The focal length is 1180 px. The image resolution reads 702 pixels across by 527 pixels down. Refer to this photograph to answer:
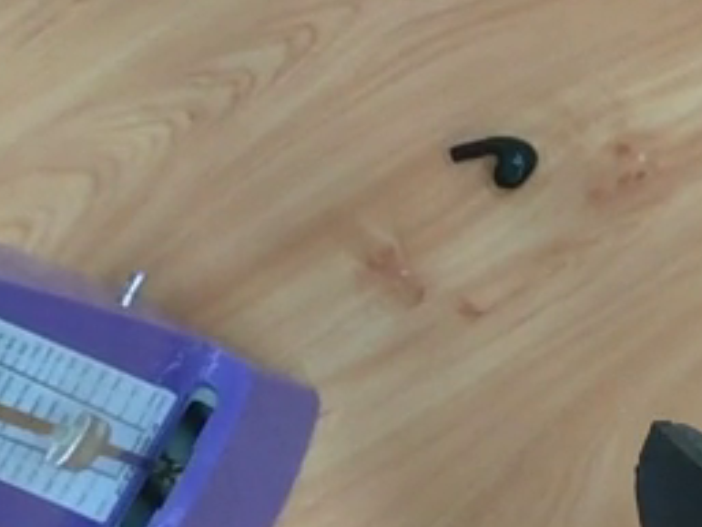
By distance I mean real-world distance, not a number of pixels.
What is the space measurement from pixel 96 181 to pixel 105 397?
0.159 metres

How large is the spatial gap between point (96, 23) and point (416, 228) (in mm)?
157

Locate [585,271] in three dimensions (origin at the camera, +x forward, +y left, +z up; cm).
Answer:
(41.3, -8.1, -0.3)

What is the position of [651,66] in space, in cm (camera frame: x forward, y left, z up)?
(43.0, -10.7, 7.0)

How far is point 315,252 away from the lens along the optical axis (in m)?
0.431

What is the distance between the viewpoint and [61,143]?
1.509 ft

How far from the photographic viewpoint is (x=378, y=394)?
41.3 cm

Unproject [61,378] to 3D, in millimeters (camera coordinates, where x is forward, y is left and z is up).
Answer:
(291, 72, -29)

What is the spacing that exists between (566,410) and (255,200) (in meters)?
0.137

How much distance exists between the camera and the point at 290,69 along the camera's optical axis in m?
0.452

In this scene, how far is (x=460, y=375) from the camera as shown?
1.346 ft

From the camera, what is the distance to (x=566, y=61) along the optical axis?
17.14 inches

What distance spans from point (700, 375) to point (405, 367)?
0.325 feet

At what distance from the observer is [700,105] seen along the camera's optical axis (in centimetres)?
42.3

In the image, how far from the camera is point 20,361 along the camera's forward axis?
273mm

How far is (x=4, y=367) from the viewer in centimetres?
26.9

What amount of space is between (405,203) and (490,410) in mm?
81
